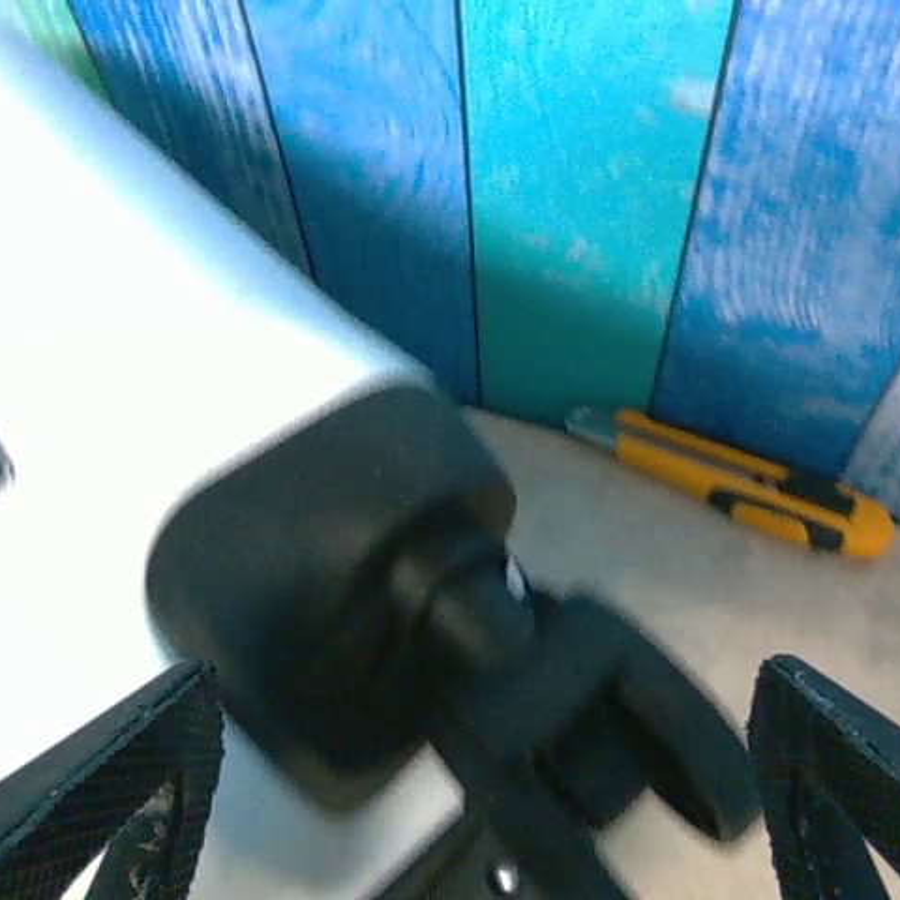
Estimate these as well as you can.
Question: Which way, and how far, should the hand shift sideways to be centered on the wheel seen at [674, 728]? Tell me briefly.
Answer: Something like 3.3 cm to the right.

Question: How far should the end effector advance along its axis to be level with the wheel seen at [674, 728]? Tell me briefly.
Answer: Roughly 2.0 cm.

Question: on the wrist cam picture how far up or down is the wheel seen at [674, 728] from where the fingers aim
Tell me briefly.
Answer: 2.9 cm down in the tool frame.

